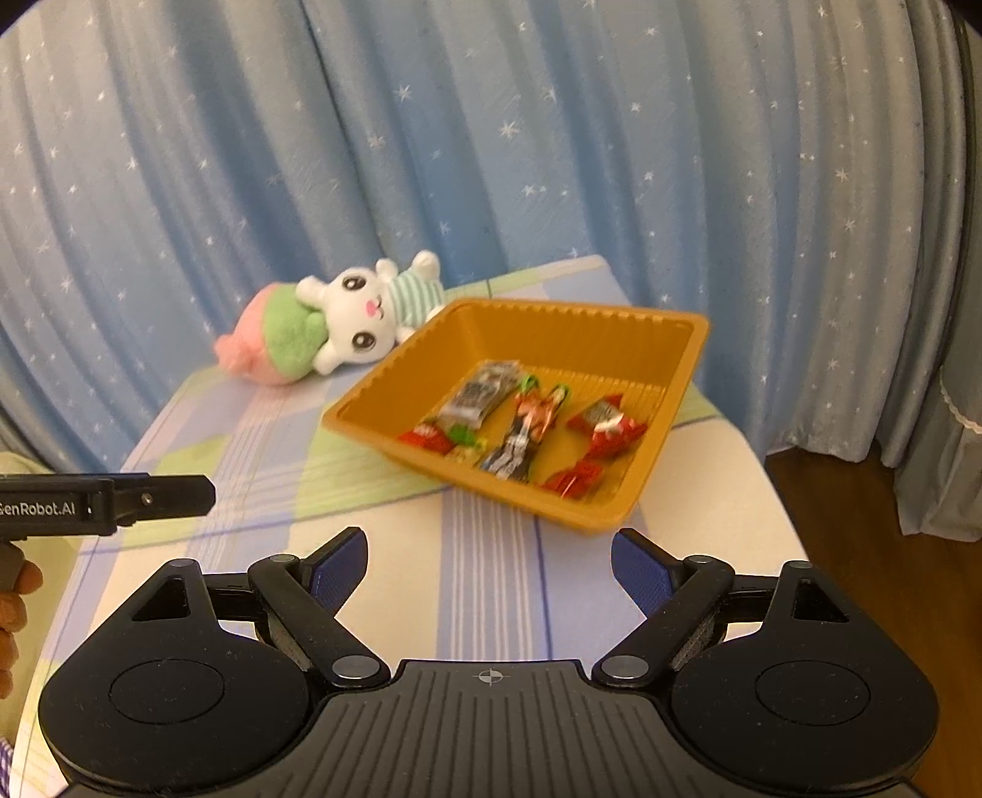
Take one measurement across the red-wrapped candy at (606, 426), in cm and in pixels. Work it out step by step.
Physical span: about 4.3 cm
Edges: (592, 405), (623, 451)
Span in the image = sqrt((623 - 592)^2 + (451 - 405)^2) = 55 px
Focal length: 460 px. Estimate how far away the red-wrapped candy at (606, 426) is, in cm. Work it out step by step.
Depth = focal length * physical span / span in the image = 460 * 4.3 / 55 = 36.0 cm
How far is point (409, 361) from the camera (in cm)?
44.2
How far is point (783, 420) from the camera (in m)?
1.103
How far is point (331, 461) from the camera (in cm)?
44.7
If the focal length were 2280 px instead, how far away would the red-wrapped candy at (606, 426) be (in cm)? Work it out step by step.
Depth = focal length * physical span / span in the image = 2280 * 4.3 / 55 = 178.3 cm
